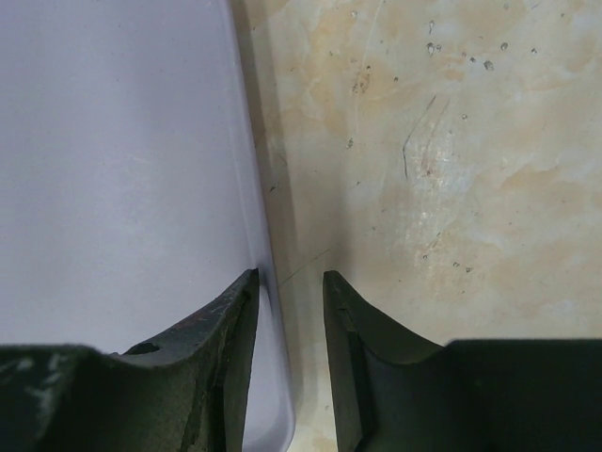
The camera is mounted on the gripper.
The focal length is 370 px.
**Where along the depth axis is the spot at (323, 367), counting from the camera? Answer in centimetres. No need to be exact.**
It's 16 centimetres away.

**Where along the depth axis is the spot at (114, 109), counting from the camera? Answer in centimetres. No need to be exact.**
It's 14 centimetres away.

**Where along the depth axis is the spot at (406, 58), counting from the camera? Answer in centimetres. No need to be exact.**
It's 13 centimetres away.

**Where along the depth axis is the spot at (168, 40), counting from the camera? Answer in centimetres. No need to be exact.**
It's 13 centimetres away.

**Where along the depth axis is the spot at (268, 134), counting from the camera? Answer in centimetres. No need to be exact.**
It's 14 centimetres away.

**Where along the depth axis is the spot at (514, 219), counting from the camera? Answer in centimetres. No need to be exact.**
It's 14 centimetres away.

